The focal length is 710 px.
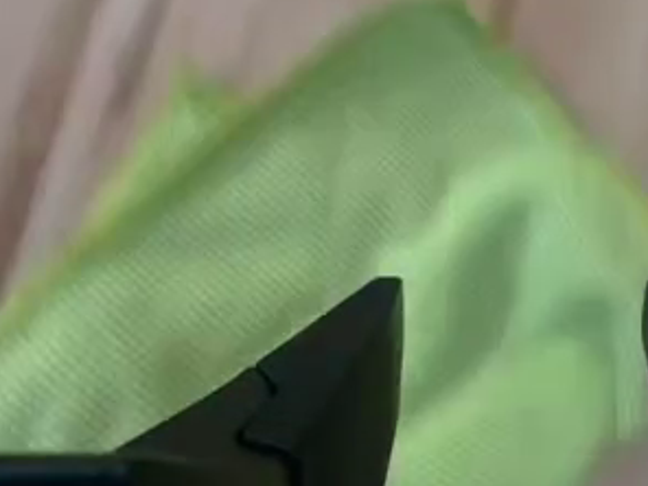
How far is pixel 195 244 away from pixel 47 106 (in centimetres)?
4.5

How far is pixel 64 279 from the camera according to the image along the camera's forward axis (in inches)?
6.78

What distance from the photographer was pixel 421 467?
0.554ft

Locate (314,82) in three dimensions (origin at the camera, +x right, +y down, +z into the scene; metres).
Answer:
(-0.002, -0.039, 0.174)

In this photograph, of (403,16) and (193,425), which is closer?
(193,425)

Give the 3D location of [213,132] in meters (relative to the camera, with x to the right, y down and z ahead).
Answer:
(-0.025, -0.026, 0.173)

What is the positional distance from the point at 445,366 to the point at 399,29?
8.4 cm

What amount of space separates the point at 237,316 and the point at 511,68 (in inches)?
3.55

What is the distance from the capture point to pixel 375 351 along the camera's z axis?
0.277ft

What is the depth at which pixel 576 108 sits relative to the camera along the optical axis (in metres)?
0.17

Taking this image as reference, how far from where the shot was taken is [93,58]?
0.567 feet

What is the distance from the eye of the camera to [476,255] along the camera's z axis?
17.1 centimetres

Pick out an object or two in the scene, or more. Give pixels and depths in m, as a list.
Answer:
- cloth (252, 261): 0.173 m

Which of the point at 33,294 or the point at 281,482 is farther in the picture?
the point at 33,294

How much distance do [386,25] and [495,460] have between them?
4.31 inches

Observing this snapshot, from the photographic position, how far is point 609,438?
0.17 m

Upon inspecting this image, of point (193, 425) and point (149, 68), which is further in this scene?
point (149, 68)

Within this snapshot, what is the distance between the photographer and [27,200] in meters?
0.17
